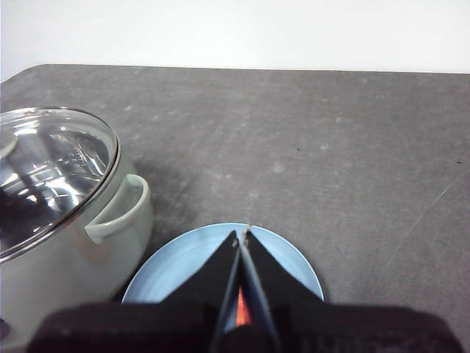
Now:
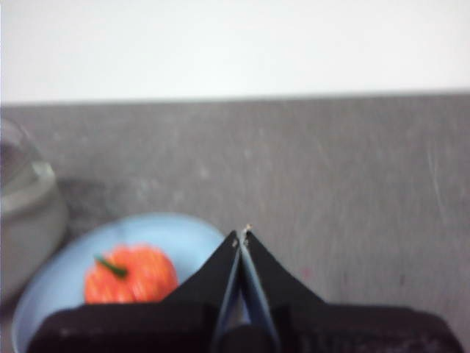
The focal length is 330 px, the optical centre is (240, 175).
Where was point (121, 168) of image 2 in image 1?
[194, 155]
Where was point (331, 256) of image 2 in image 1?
[418, 288]
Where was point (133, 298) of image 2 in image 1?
hidden
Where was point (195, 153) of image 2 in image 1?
[268, 142]
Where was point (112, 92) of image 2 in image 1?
[178, 58]
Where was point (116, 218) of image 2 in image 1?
[195, 214]
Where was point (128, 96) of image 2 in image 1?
[194, 63]
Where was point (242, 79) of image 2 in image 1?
[317, 49]
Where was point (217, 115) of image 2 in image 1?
[288, 93]
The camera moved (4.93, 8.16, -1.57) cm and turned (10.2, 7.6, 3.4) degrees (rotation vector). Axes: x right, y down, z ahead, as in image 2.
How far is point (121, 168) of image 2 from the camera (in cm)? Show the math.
Match in image 1: (194, 155)
Lens distortion: small
With the camera's turn undone = (194, 155) rotated by (-10.2, -7.6, -3.4) degrees = (148, 218)
Disparity in y = 218 - 168 = 50 px
Pixels from centre = 218 - 175 = 43 px
Depth = (focal length * move down - pixels from centre * move ahead) / disparity = (330 * 8.16 - 43 * (-1.57)) / 50 = (2692.8 - (-67.51)) / 50 = 2760.31 / 50 = 55.2 cm
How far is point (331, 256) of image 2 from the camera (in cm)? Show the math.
Match in image 1: (418, 288)
Lens distortion: small
With the camera's turn undone = (418, 288) rotated by (-10.2, -7.6, -3.4) degrees = (384, 339)
Disparity in y = 339 - 256 = 83 px
Pixels from centre = 339 - 175 = 164 px
Depth = (focal length * move down - pixels from centre * move ahead) / disparity = (330 * 8.16 - 164 * (-1.57)) / 83 = (2692.8 - (-257.48)) / 83 = 2950.28 / 83 = 35.5 cm
